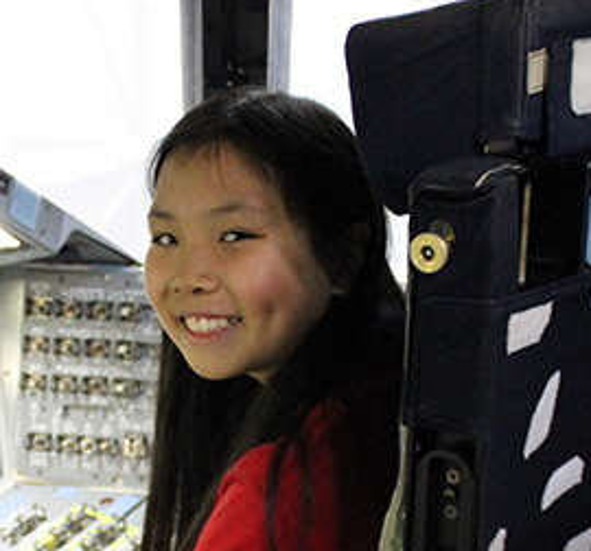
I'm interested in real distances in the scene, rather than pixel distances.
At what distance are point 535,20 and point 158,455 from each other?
39.0 inches

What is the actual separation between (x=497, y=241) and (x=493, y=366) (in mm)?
122

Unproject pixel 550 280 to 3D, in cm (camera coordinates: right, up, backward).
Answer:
(27, -1, -147)

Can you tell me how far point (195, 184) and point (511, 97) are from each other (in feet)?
1.66

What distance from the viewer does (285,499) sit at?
1625 millimetres

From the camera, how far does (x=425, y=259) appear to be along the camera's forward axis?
1.35 m

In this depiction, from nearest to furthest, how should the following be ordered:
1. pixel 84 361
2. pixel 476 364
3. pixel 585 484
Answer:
pixel 476 364 → pixel 585 484 → pixel 84 361

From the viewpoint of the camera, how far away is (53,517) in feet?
12.6

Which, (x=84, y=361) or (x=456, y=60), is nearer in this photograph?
(x=456, y=60)

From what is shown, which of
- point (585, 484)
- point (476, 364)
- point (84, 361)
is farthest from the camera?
point (84, 361)

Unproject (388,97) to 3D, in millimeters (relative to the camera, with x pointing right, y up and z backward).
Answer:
(96, 184, -1471)

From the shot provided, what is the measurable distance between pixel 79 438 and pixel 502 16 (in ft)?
9.22

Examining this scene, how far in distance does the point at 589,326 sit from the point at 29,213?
241 cm

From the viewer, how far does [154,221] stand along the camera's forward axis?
1.86m

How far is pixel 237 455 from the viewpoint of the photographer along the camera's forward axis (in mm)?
1770

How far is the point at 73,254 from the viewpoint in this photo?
13.2 ft

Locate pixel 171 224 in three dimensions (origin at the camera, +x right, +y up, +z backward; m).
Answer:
(-0.16, 0.07, -1.83)

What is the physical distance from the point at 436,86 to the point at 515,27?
3.9 inches

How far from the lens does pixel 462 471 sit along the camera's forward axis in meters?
1.37

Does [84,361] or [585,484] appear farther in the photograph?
[84,361]

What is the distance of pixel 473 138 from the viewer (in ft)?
4.74

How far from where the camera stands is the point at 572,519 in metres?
1.66
